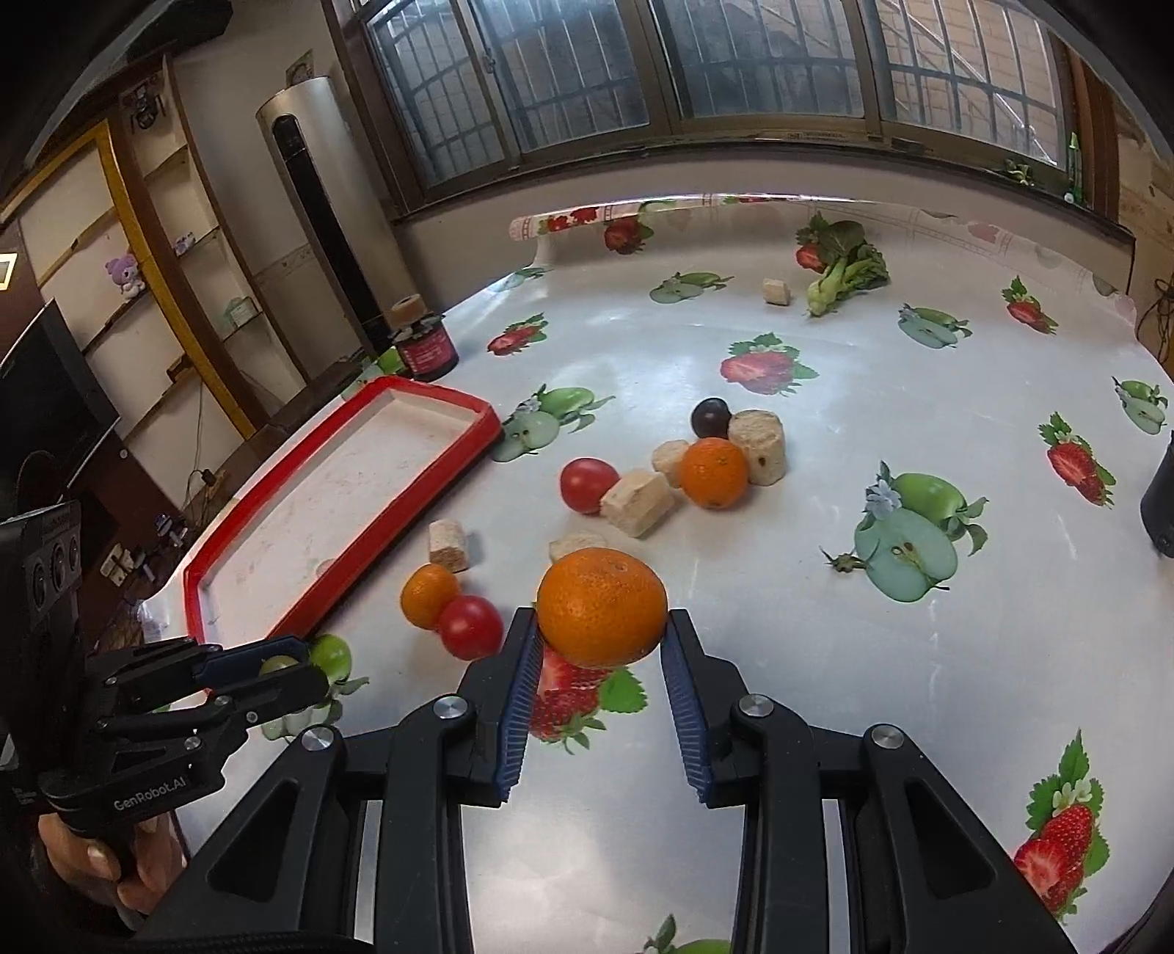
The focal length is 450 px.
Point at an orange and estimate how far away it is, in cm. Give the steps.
Pixel: (601, 604)
Edges: (536, 607), (667, 607)
Size in the image = 667 - 536 = 131 px
Real size ~ 3.3 cm
Depth = focal length * real size / size in the image = 450 * 3.3 / 131 = 11.3 cm
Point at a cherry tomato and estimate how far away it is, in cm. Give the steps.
Pixel: (585, 478)
Edges: (569, 507), (600, 460)
Size in the image = sqrt((600 - 569)**2 + (507 - 460)**2) = 56 px
Real size ~ 3.1 cm
Depth = focal length * real size / size in the image = 450 * 3.1 / 56 = 24.9 cm
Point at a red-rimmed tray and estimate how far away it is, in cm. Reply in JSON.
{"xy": [405, 439], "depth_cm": 37.3}
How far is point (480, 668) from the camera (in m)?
0.089
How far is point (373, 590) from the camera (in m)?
0.265
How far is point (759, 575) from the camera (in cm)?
20.8
